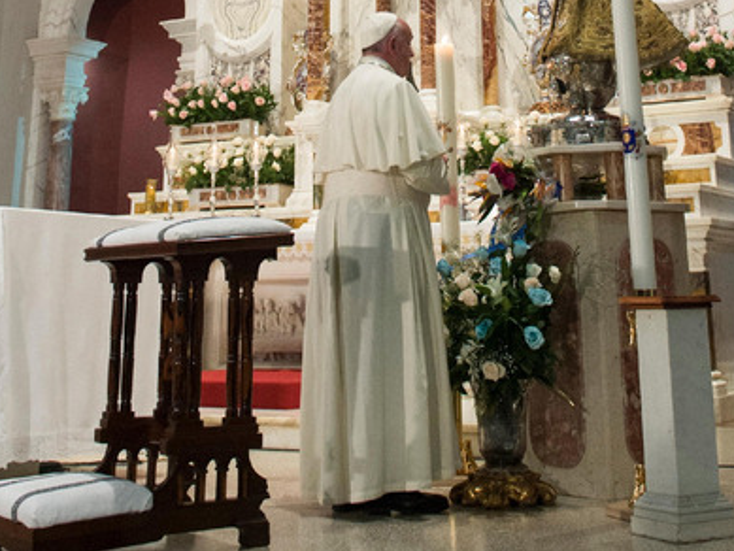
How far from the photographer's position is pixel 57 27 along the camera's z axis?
10085mm

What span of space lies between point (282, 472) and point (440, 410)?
1278 mm

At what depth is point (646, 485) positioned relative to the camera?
2464 mm

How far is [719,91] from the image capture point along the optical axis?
6372 millimetres

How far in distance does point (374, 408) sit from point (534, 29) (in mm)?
5110

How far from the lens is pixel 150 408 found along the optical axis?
3.98 metres

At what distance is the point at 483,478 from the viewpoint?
298 cm

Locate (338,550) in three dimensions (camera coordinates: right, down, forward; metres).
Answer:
(-0.08, 0.76, 2.37)

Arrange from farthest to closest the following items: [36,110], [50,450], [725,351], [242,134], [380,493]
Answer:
1. [36,110]
2. [242,134]
3. [725,351]
4. [50,450]
5. [380,493]

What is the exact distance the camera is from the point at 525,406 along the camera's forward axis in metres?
3.23

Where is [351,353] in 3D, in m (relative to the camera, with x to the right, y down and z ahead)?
(-0.05, 0.26, 2.81)

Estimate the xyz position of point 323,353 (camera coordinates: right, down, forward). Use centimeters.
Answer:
(-15, 26, 286)

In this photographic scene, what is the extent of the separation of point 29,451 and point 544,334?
200 cm

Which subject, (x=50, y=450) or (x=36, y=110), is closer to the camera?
(x=50, y=450)

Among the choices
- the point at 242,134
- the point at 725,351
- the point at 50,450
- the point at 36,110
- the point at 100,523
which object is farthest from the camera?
the point at 36,110

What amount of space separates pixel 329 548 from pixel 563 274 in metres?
1.38

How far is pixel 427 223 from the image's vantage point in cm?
298

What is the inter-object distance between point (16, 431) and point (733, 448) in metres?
3.36

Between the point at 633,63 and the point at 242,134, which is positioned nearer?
the point at 633,63

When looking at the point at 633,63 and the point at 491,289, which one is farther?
the point at 491,289

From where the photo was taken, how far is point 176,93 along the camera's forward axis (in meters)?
8.47

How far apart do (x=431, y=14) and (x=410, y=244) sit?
4.90 m

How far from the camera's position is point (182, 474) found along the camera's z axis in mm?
2397
